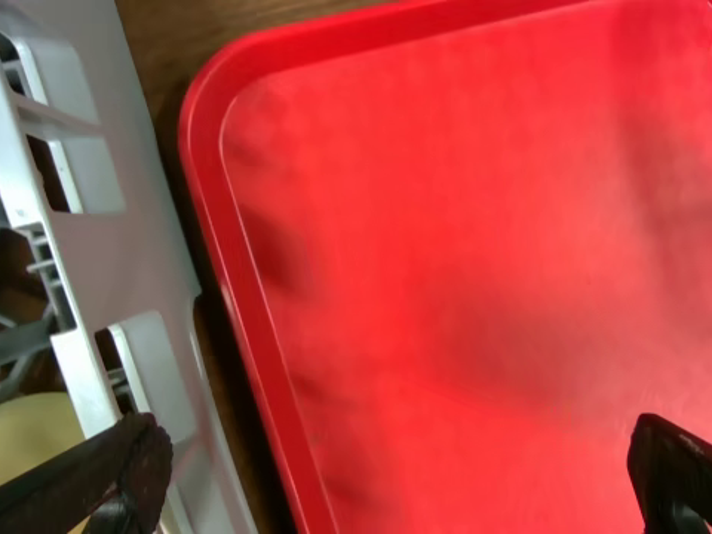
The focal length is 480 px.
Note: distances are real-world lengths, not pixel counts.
<question>distance point x=355, y=309 and point x=441, y=193
Answer in a sentence.</question>
<answer>Taking depth into account, point x=355, y=309 and point x=441, y=193 are 71 mm apart.</answer>
<question>How far back from the lens is point x=159, y=172? Answer in a sentence.</question>
<answer>The distance from the camera to point x=159, y=172 comes out to 221 mm.</answer>
<question>is point x=558, y=487 further away than 200 mm from cam
Reply YES or NO.</question>
<answer>YES.</answer>
<question>How far from the camera would you say point x=441, y=193 is? Answer in a sentence.</question>
<answer>Seen from the camera, point x=441, y=193 lies at a depth of 237 mm.</answer>
